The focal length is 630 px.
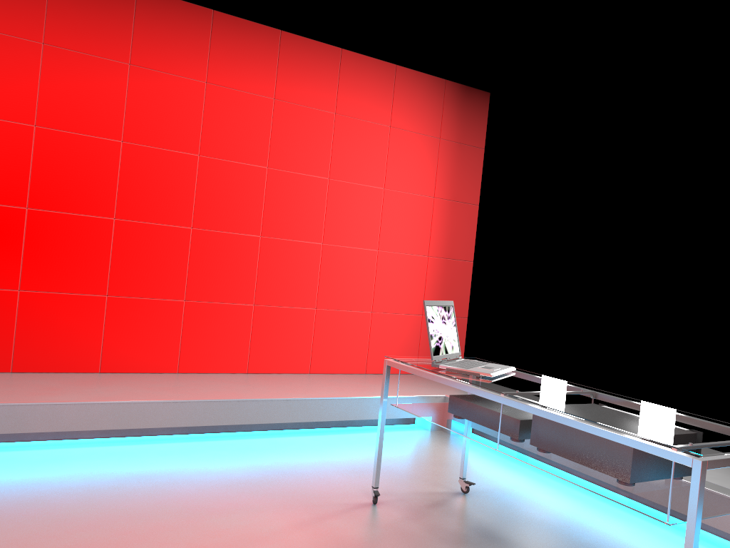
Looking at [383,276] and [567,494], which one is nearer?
[567,494]

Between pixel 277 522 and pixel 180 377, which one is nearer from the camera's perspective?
pixel 277 522

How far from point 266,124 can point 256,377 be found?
1813mm

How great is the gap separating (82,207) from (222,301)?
3.61 feet

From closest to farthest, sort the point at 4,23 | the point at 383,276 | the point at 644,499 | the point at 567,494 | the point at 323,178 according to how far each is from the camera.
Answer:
the point at 644,499 < the point at 567,494 < the point at 4,23 < the point at 323,178 < the point at 383,276

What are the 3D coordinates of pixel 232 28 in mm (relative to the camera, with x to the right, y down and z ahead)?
(-919, -1702, 4394)

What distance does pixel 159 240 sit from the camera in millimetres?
4221

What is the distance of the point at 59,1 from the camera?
152 inches

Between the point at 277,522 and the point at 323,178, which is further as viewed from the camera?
the point at 323,178

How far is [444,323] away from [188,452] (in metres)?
1.62

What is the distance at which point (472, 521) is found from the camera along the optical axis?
112 inches

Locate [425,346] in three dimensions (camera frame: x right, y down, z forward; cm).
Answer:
(51, 62, 537)

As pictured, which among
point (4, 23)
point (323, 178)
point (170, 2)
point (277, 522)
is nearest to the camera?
point (277, 522)

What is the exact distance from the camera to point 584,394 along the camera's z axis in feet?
7.95

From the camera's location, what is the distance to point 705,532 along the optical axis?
118 inches

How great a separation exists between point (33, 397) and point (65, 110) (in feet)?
5.77

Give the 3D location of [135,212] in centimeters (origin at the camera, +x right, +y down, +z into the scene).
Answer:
(-150, -40, 414)

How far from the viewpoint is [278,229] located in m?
4.64

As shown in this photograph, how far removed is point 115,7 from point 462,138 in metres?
2.86

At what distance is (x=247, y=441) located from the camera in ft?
12.3

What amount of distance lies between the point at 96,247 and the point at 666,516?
3.52 metres

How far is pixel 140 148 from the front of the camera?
163 inches

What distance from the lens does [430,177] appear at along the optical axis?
17.4 ft
